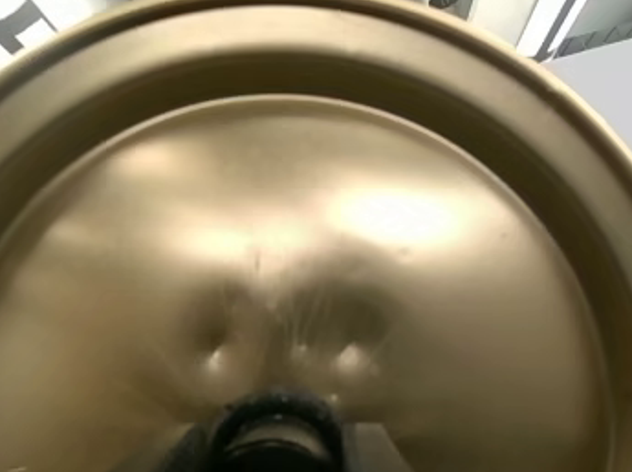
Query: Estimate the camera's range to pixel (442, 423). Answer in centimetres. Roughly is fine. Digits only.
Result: 15
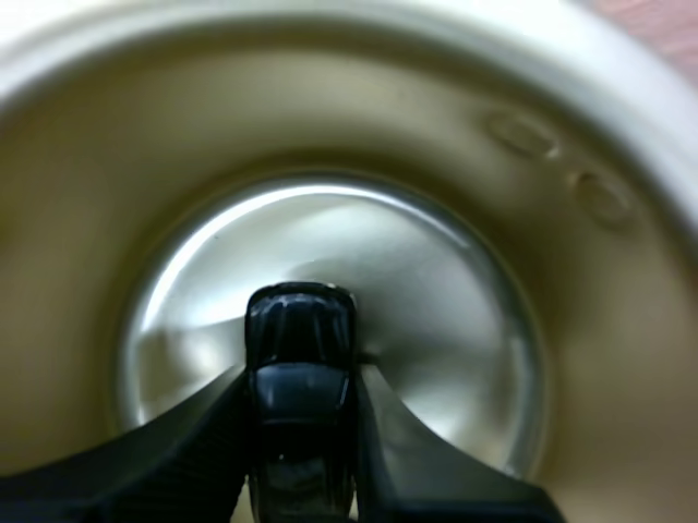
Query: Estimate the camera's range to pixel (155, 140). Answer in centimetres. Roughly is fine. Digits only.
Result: 9
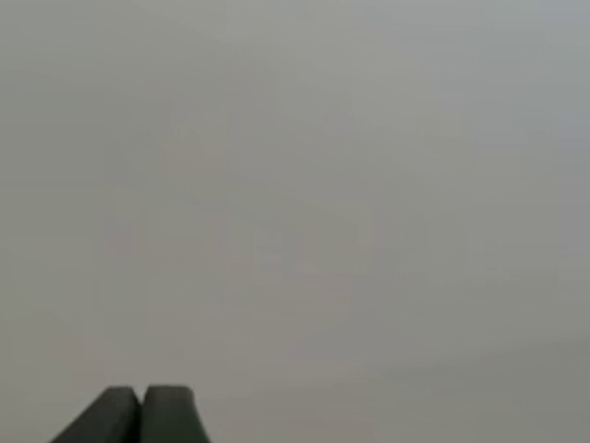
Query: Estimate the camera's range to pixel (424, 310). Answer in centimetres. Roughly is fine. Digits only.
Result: 39
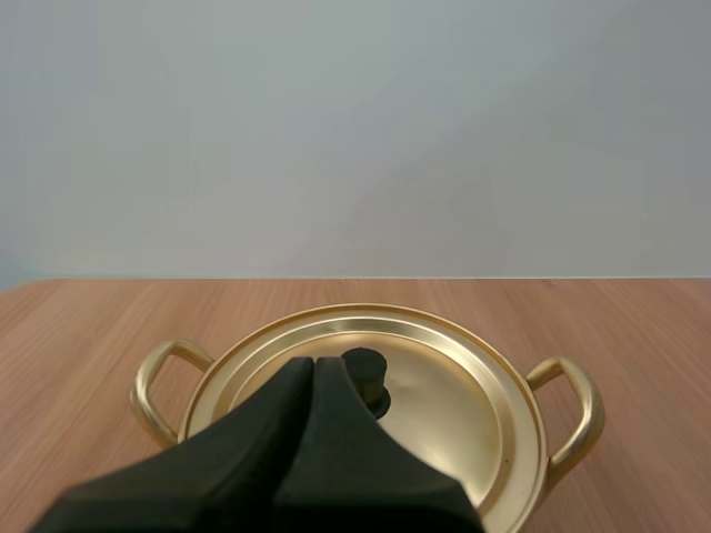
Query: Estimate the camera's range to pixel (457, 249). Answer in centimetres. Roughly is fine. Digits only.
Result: 43
